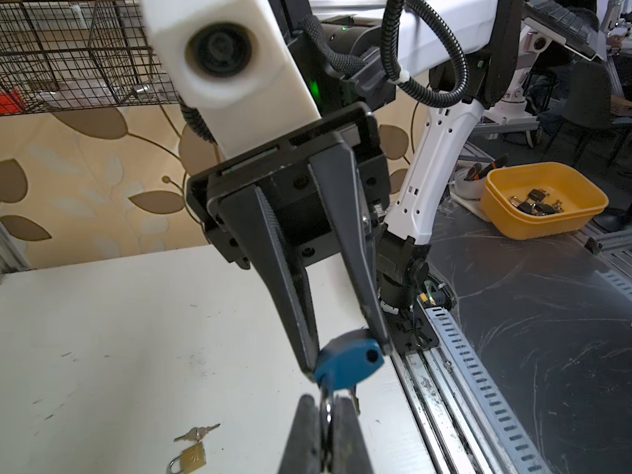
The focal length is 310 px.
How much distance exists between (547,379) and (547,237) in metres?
0.365

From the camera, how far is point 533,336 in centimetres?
49.5

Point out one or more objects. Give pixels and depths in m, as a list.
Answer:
- brass padlock (192,459): 0.385 m

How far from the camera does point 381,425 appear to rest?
410 mm

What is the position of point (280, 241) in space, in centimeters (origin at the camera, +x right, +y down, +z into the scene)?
(-1.6, 0.2, 14.5)

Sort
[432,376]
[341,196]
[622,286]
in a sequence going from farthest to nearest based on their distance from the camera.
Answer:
[622,286], [432,376], [341,196]

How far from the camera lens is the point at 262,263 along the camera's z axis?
0.128 m

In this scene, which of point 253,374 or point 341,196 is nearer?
point 341,196

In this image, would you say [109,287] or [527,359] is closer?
[527,359]

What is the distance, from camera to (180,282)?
0.631 m

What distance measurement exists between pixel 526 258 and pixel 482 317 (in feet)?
0.667

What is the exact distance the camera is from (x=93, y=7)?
0.499m

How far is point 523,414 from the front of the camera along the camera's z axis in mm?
406

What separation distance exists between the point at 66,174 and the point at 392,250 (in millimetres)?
664

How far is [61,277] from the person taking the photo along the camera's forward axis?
2.150 ft

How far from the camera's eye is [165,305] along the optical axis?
58.5 cm

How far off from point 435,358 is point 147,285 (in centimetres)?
54.6

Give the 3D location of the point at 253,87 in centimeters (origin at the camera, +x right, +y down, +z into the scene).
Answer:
(-2.1, -4.6, 10.5)
